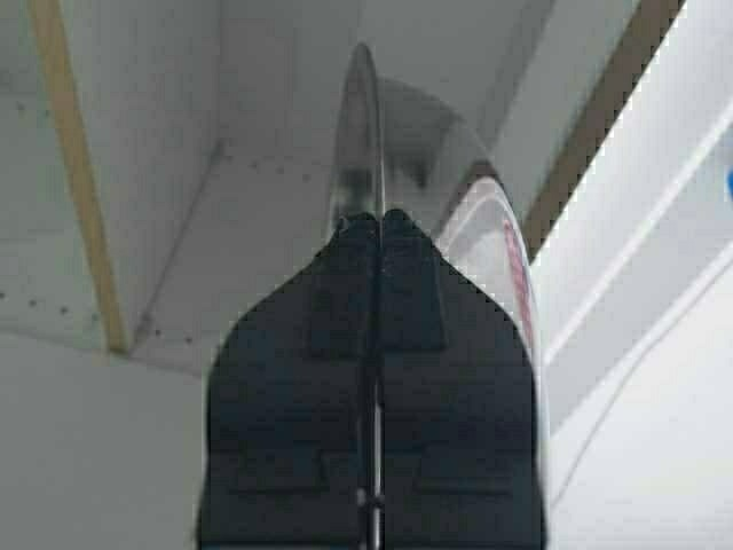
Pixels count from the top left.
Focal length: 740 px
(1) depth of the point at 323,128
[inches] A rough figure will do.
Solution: ~31 inches
